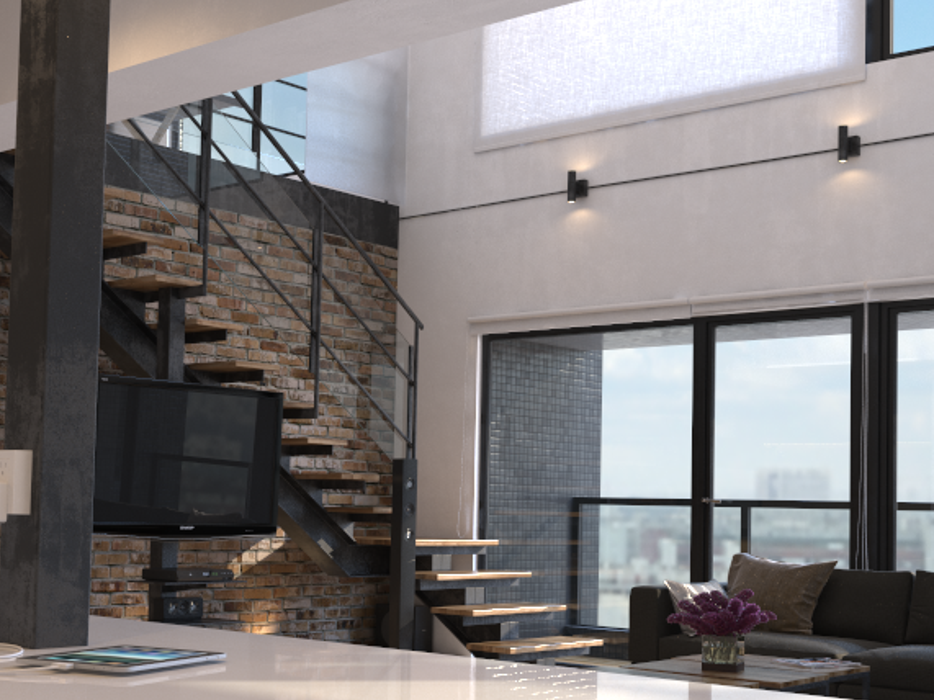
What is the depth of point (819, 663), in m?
5.651
